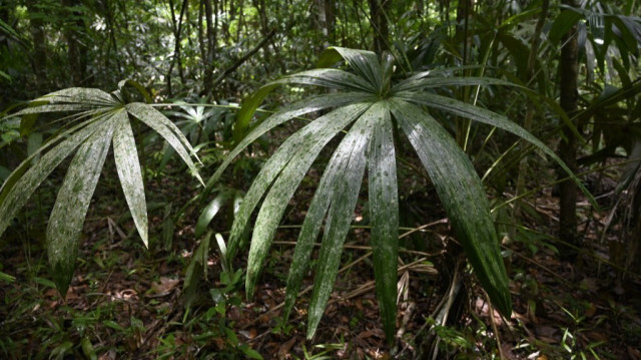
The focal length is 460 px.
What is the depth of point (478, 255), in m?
0.993
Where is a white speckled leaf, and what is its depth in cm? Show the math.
Pixel: (340, 210)
Opposite edges: (309, 338), (372, 105)
Size in pixels = √((372 - 309)² + (338 - 105)²) = 241 px
Actual size ≈ 56.0 cm
Distance = focal length × actual size / size in pixels = 460 × 56.0 / 241 = 106.9 cm
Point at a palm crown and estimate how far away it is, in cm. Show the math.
Pixel: (350, 164)
Opposite edges: (208, 183), (566, 167)
Size in pixels = √((566 - 208)² + (183 - 167)²) = 358 px
Actual size ≈ 88.5 cm
Distance = focal length × actual size / size in pixels = 460 × 88.5 / 358 = 113.7 cm
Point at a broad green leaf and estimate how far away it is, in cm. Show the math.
Pixel: (385, 219)
Opposite edges: (383, 110), (389, 339)
Size in pixels = √((389 - 383)² + (339 - 110)²) = 229 px
Actual size ≈ 50.9 cm
Distance = focal length × actual size / size in pixels = 460 × 50.9 / 229 = 102.2 cm
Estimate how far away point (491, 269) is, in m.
1.001
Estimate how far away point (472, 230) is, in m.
1.003
